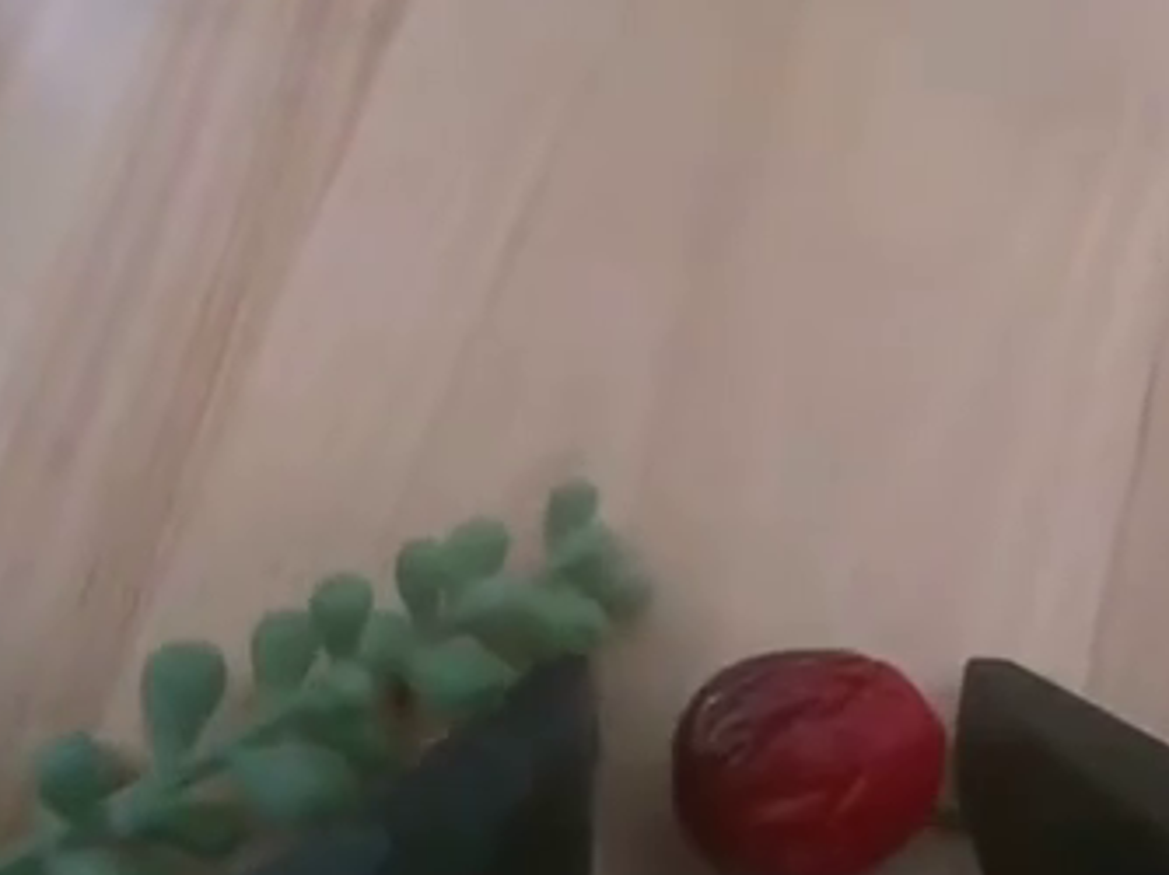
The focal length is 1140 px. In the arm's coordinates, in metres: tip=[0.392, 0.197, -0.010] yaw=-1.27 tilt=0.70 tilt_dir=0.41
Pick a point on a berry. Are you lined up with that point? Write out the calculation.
Berry: pixel (810, 768)
Going straight down, the gripper lands at: (781, 743)
Offset right in the picture ≈ 0.002 m
Offset up in the picture ≈ -0.005 m
Picture right, in the arm's axes = (cos(yaw), sin(yaw)) = (cos(-1.27), sin(-1.27)) = (0.296, -0.955)
Picture up, in the arm's axes = (-sin(yaw), cos(yaw)) = (0.955, 0.296)
Move = offset right × picture right + offset up × picture up = 0.002 × (0.296, -0.955) + (-0.005) × (0.955, 0.296) = (-0.004, -0.003) m
New position = tip + move = (0.392, 0.197) + (-0.004, -0.003) = (0.388, 0.194) m
Length of the move = √((-0.004)² + (-0.003)²) = 0.005 m
Lined up (within 0.02 m)? 0.005 < 0.02, so yes
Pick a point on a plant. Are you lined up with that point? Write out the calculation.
Plant: pixel (253, 715)
Going straight down, the gripper lands at: (781, 743)
Offset right in the picture ≈ -0.050 m
Offset up in the picture ≈ 0.002 m
Picture right, in the arm's axes = (cos(yaw), sin(yaw)) = (cos(-1.27), sin(-1.27)) = (0.296, -0.955)
Picture up, in the arm's axes = (-sin(yaw), cos(yaw)) = (0.955, 0.296)
Move = offset right × picture right + offset up × picture up = -0.050 × (0.296, -0.955) + 0.002 × (0.955, 0.296) = (-0.013, 0.048) m
New position = tip + move = (0.392, 0.197) + (-0.013, 0.048) = (0.379, 0.245) m
Length of the move = √((-0.013)² + 0.048²) = 0.050 m
Lined up (within 0.02 m)? 0.050 ≥ 0.02, so no
